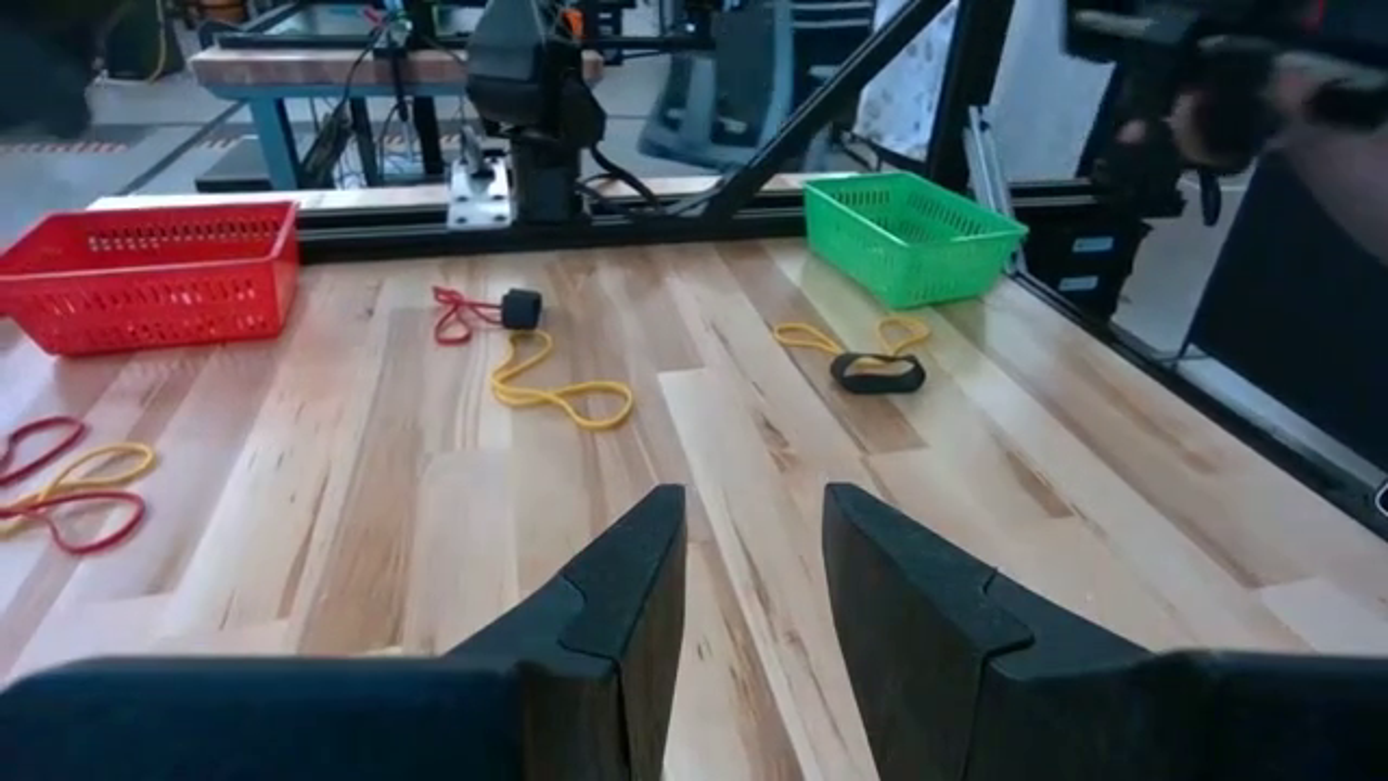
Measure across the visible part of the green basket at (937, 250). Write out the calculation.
Actual size ≈ 16.0 cm
Opposite edges: (806, 195), (993, 283)
Size in pixels = sqrt((993 - 806)^2 + (283 - 195)^2) = 207 px
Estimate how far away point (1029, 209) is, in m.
0.670
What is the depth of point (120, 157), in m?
3.366
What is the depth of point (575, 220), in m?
0.584
